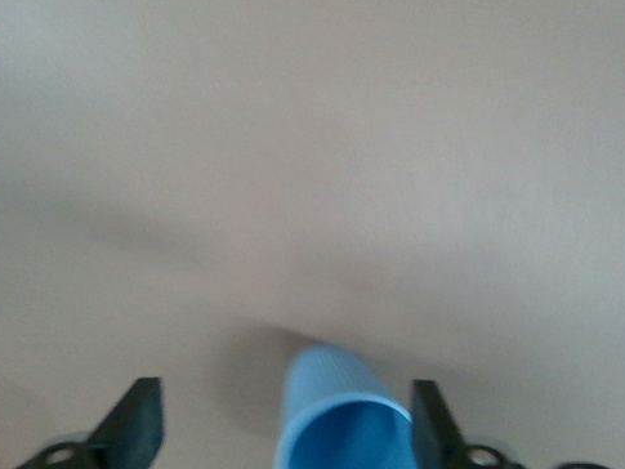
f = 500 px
depth of point (23,367)
I need it in cm.
=> 34.1cm
Find the real distance, not the image one, between point (80,141) and point (486,383). I need it in cm.
=> 33.8cm
What's the camera's distance to point (547,378), in cm?
=> 38.7cm
Please compute the straight-line distance between point (65,396) and point (160,1). I need it in cm.
=> 27.3cm
